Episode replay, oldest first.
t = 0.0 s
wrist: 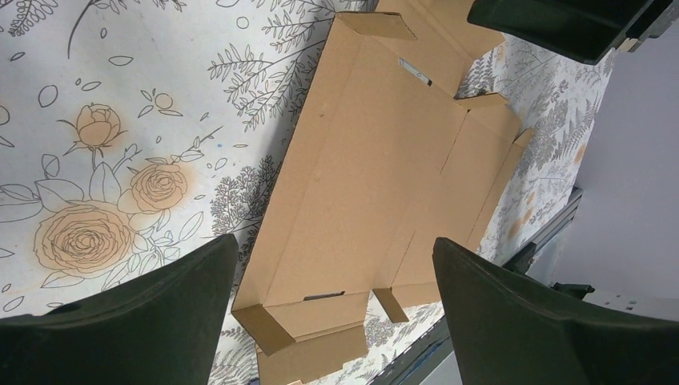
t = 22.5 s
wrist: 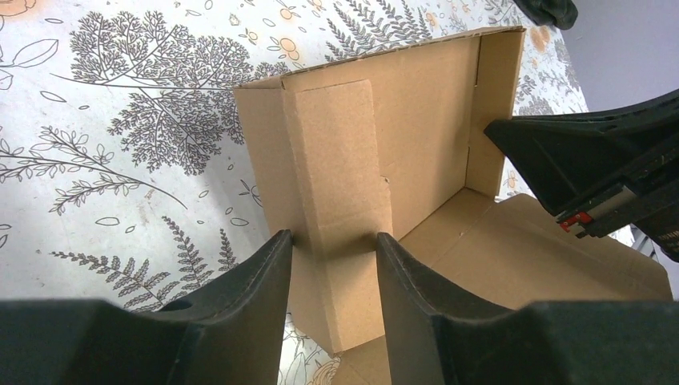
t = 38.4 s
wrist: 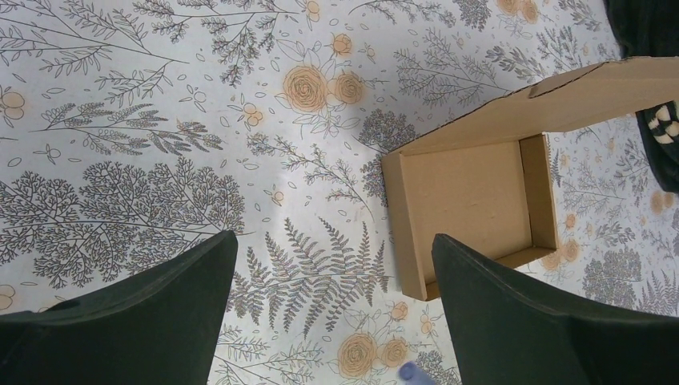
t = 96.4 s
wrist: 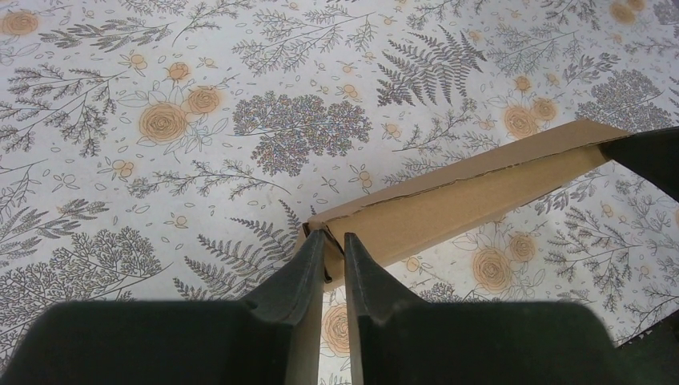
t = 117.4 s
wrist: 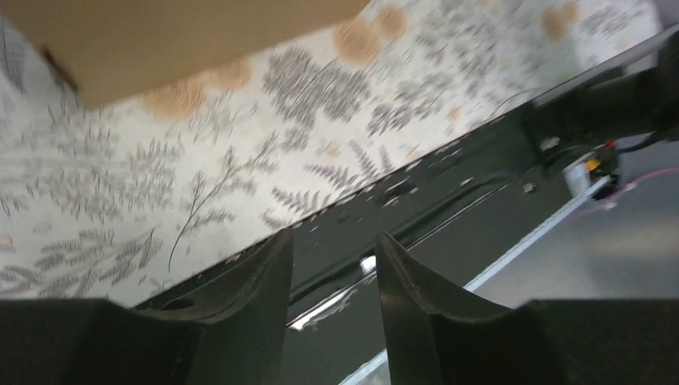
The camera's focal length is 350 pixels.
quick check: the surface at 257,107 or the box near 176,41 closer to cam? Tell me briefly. the box near 176,41
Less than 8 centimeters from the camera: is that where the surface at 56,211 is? No
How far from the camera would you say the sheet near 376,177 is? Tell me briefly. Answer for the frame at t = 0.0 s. Its depth is about 28.5 centimeters.
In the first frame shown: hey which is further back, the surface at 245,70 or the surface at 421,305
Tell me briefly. It would be the surface at 421,305.
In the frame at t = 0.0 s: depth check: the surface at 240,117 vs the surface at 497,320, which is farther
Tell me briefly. the surface at 240,117
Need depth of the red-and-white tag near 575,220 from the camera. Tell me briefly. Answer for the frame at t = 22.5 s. It's 22.5 centimeters away.
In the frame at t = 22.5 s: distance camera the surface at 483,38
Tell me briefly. 24.3 centimeters.
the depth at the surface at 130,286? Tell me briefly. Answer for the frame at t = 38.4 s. It's roughly 8.8 centimeters from the lens.
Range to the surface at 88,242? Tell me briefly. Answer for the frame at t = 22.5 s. I'd say 14.6 centimeters.
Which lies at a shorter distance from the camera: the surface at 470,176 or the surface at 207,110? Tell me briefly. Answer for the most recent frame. The surface at 207,110, it seems.
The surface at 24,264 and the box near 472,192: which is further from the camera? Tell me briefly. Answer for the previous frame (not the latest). The surface at 24,264, it's more distant.
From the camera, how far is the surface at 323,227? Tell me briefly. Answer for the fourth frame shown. I'd say 15.9 centimeters.
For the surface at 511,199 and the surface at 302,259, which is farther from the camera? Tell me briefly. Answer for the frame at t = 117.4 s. Farther: the surface at 511,199
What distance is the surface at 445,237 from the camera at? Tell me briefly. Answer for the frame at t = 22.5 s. It's roughly 25.3 centimeters from the lens.
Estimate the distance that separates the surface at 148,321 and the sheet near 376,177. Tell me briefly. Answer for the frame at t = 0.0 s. Best guess: 22.3 centimeters.
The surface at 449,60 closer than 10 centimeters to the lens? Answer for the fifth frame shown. No
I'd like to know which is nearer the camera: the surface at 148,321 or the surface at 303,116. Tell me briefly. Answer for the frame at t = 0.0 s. The surface at 148,321 is closest.
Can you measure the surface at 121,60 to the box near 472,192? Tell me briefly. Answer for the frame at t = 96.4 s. It comes to 32.9 centimeters.
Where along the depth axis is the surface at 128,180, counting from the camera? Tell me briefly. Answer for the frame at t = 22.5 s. Approximately 15.9 centimeters.
